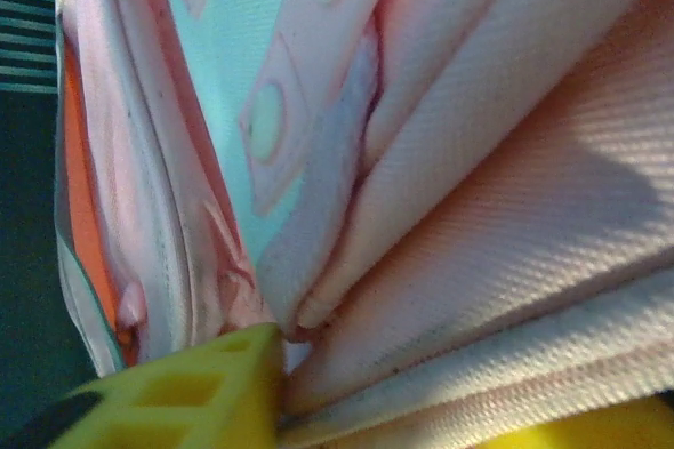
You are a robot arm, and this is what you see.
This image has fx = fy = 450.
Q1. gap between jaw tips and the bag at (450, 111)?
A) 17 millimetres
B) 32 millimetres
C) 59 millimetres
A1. C

